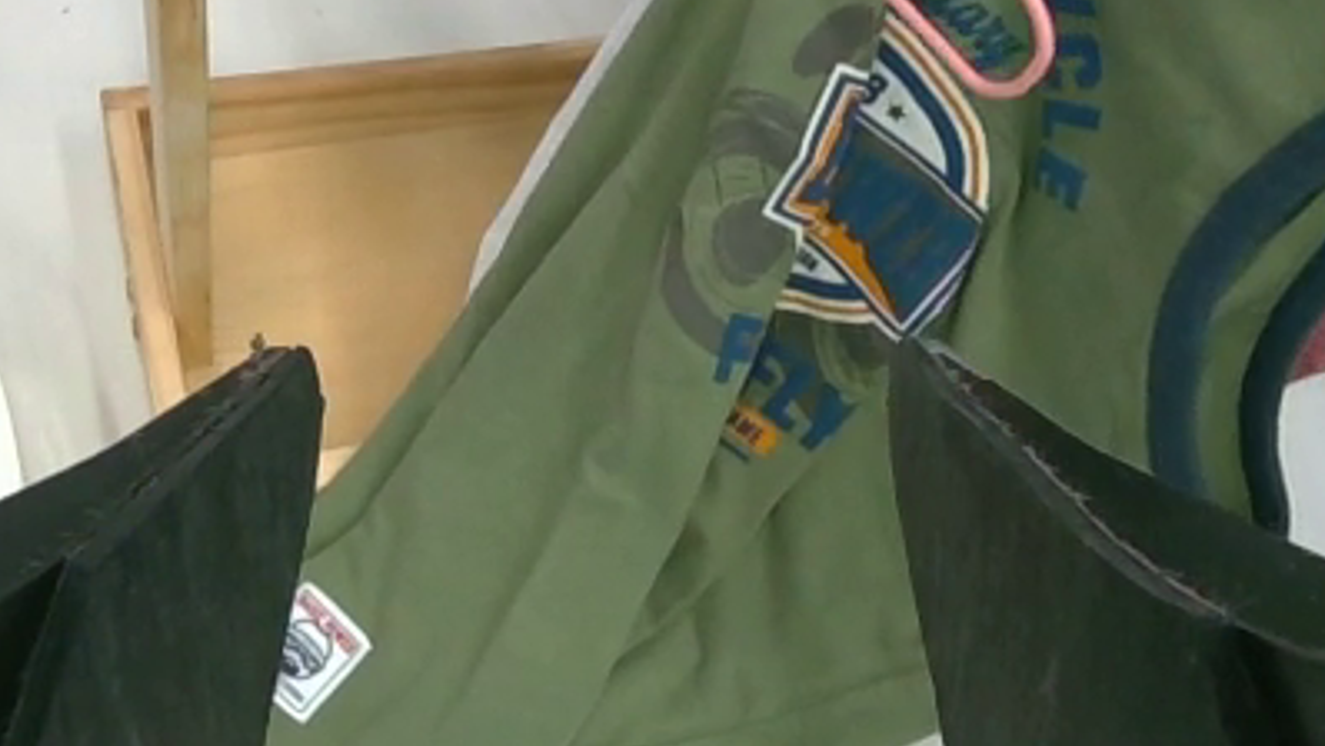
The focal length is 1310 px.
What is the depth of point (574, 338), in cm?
51.6
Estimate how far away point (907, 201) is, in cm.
50.5
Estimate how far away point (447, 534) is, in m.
0.529
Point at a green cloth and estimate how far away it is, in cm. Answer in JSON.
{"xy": [610, 547], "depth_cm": 50.3}
